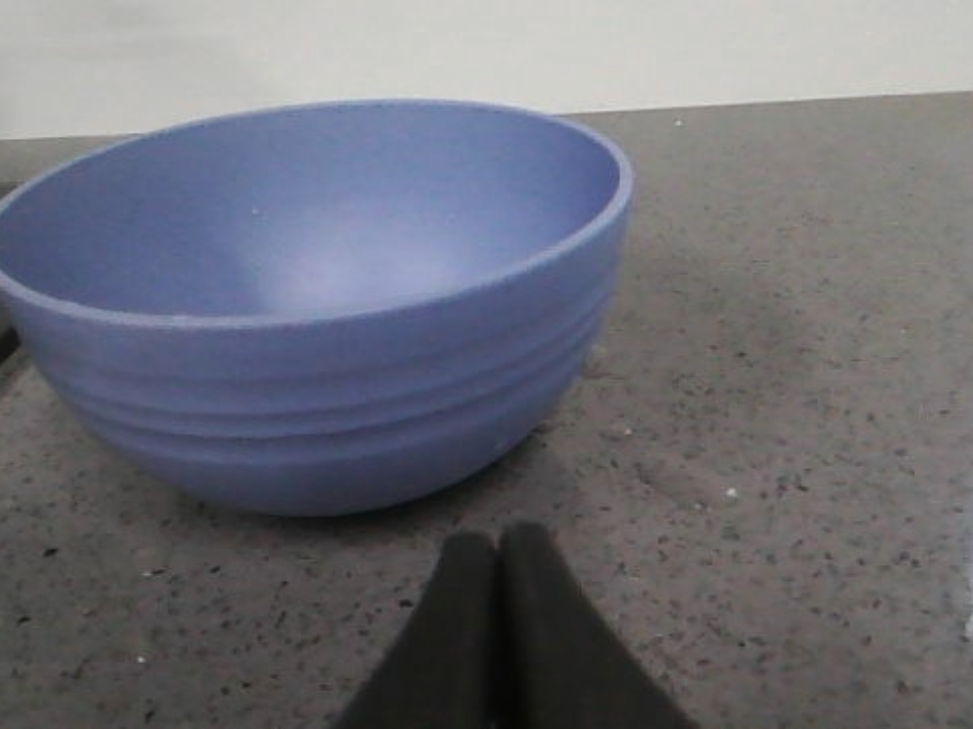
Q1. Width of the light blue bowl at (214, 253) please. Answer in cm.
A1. Something like 11.9 cm.

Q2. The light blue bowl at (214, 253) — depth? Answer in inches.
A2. It's about 11.3 in away.

